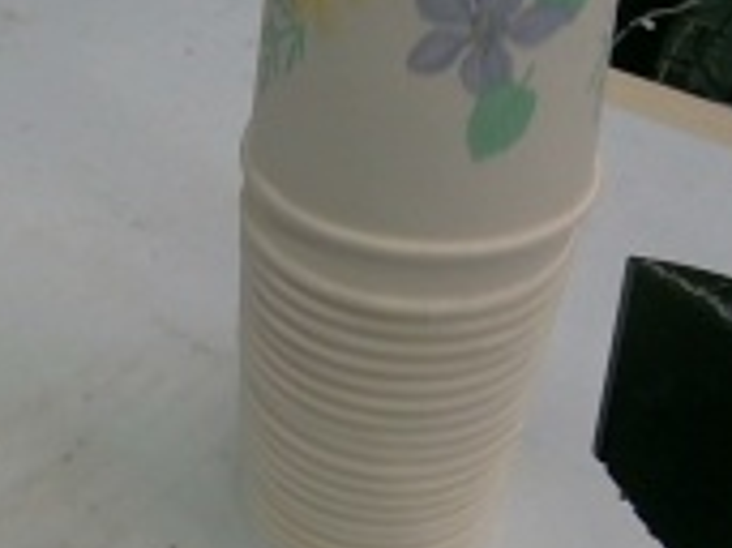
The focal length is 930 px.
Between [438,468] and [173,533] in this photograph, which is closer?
[438,468]

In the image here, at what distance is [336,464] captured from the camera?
0.692ft

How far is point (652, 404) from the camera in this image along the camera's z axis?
0.358ft

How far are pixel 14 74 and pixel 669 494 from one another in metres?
0.414

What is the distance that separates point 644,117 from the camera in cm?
45.0

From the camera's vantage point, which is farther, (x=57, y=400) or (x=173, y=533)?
(x=57, y=400)

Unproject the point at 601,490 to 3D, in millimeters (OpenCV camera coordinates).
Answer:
(66, 62, 276)

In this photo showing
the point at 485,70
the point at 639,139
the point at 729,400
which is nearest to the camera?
the point at 729,400

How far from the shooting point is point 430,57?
0.157 meters

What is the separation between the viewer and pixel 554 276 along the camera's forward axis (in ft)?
0.636

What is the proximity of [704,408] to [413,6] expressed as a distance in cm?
8.1

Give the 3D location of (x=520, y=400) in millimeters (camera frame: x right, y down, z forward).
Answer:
(34, 29, 218)

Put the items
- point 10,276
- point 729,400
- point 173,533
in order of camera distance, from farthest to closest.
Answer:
point 10,276, point 173,533, point 729,400

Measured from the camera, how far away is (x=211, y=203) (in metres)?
0.373

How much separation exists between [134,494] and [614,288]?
0.187 metres

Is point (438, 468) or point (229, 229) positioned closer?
point (438, 468)

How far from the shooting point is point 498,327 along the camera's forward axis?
0.190 m

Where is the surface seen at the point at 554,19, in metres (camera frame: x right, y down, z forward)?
(0.028, -0.040, 0.159)

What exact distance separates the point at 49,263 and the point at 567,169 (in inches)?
8.54

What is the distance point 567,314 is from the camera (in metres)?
0.337

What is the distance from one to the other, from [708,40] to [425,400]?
1.624 m

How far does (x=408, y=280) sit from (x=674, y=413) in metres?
0.078

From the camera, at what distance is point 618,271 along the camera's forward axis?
359 mm
